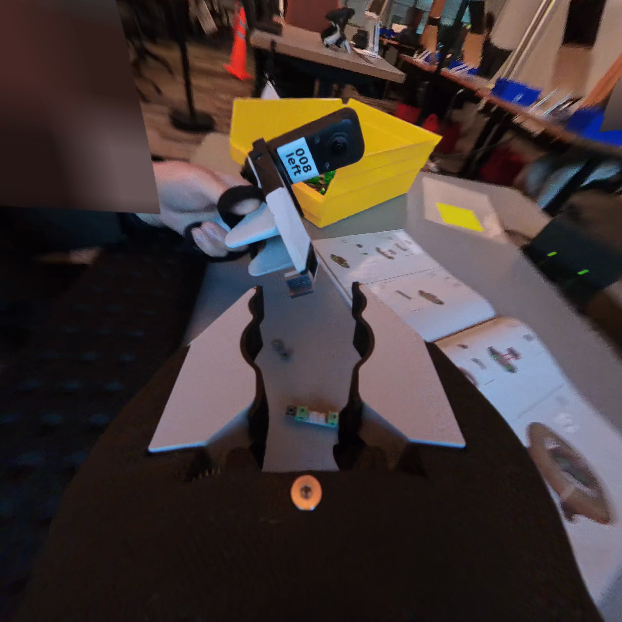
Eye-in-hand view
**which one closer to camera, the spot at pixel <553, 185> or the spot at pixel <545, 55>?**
The spot at pixel <553, 185>.

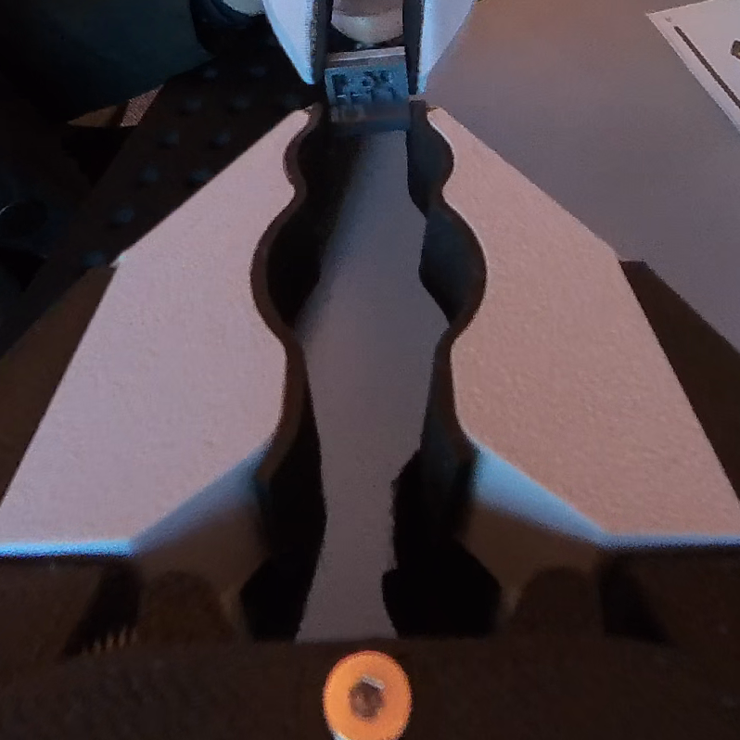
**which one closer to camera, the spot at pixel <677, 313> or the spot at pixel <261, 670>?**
The spot at pixel <261, 670>.

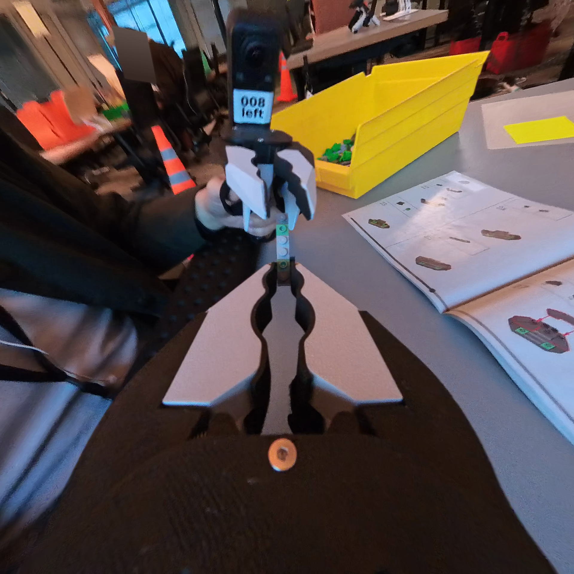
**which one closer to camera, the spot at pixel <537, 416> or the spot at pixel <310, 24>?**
The spot at pixel <537, 416>.

